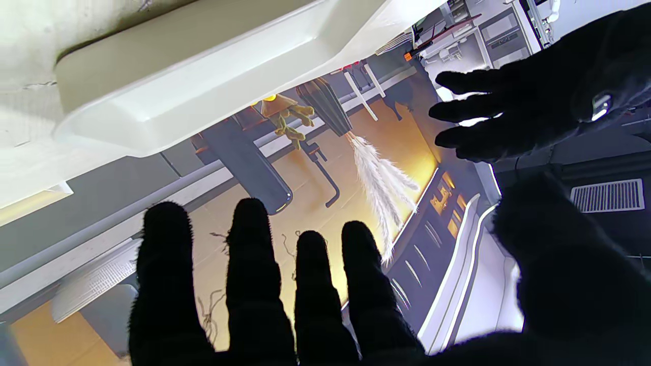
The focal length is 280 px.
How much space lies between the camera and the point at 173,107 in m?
0.332

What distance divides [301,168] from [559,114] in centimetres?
48.7

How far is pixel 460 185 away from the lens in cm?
110.9

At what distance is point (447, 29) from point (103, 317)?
127.8 centimetres

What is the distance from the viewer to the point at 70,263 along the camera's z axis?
0.370 m

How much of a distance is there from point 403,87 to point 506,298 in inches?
33.77

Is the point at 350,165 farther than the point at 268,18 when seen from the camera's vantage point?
Yes

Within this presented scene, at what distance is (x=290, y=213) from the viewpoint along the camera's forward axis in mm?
587

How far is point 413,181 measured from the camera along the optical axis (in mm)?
909

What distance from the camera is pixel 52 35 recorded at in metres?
0.147

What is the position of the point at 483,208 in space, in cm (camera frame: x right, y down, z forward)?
(67.4, 10.7, 114.9)

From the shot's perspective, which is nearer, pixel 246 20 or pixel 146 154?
pixel 246 20

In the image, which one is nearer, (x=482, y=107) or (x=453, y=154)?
(x=482, y=107)

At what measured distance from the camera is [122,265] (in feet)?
1.311

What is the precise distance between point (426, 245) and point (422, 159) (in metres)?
0.331

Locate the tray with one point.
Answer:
[203,65]

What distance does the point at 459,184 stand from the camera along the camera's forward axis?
110.6 centimetres

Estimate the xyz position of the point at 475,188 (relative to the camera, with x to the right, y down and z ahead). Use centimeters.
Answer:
(65.2, 2.5, 116.7)
